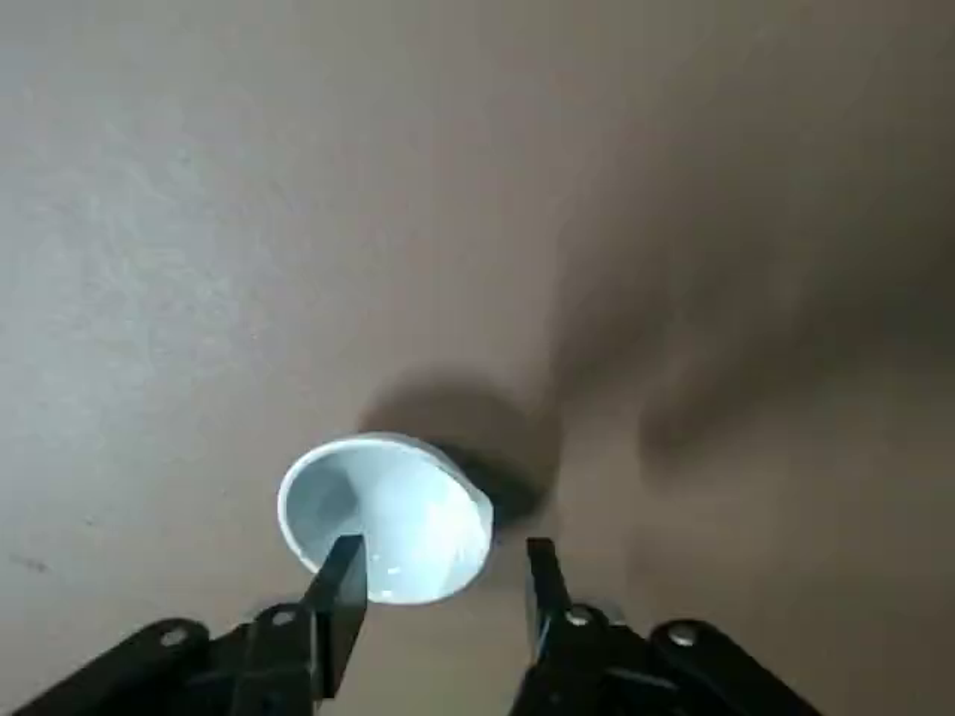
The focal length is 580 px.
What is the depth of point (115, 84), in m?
0.143
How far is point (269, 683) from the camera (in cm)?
8.1
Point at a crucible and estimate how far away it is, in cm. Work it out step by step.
Position in the image: (424, 522)
Opposite edges: (289, 468), (484, 563)
Size in pixels = sqrt((484 - 289)**2 + (563 - 468)**2) = 217 px
Actual size ~ 6.3 cm
Distance = focal length * actual size / size in pixels = 580 * 6.3 / 217 = 16.8 cm
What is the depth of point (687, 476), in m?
0.174
